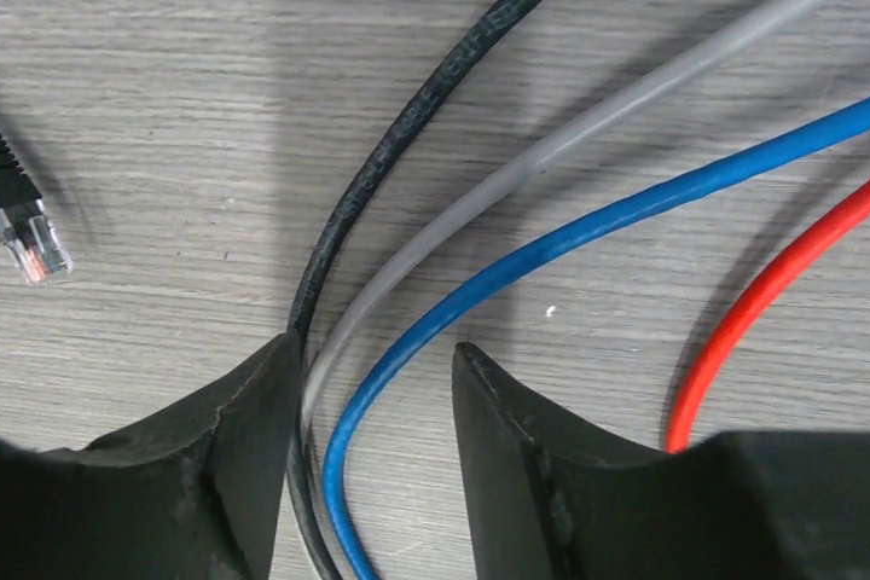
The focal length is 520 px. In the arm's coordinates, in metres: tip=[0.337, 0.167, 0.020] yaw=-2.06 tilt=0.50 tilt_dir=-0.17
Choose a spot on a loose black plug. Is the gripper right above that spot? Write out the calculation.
Loose black plug: pixel (21, 230)
Spot straight below the gripper: (378, 337)
Error right in the image ≈ -0.094 m
Error up in the image ≈ 0.034 m
Image right, in the arm's axes = (cos(yaw), sin(yaw)) = (cos(-2.06), sin(-2.06)) = (-0.470, -0.883)
Image up, in the arm's axes = (-sin(yaw), cos(yaw)) = (0.883, -0.470)
Move = error right * image right + error up * image up = -0.094 * (-0.470, -0.883) + 0.034 * (0.883, -0.470) = (0.074, 0.067) m
New position = tip + move = (0.337, 0.167) + (0.074, 0.067) = (0.411, 0.234) m
Distance to move = sqrt(0.074^2 + 0.067^2) = 0.100 m
Lined up (within 0.02 m)? 0.100 >= 0.02, so no
